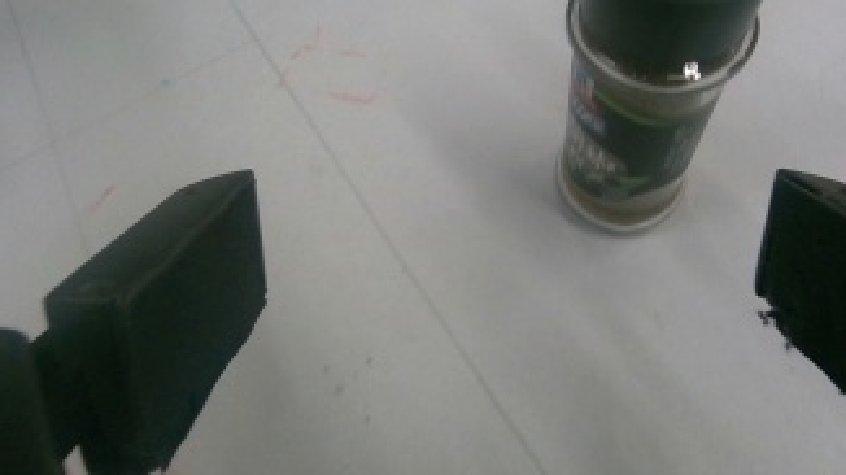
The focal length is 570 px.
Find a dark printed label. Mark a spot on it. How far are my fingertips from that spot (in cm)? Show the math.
Where the fingertips would meet: pixel (503, 196), depth ≈ 11.2 cm
Dark printed label: pixel (629, 151), depth ≈ 14.6 cm
Forward = object depth − fingertip depth = 14.6 − 11.2 = 3.4 cm
Right of the fingertips ≈ 3.5 cm
Down from the fingertips ≈ -0.9 cm
Distance = √(forward² + right² + down²) = √(3.4² + 3.5² + (-0.9)²) = 5.0 cm
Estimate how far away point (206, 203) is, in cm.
8.2
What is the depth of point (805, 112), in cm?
20.1
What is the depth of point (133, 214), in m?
0.208
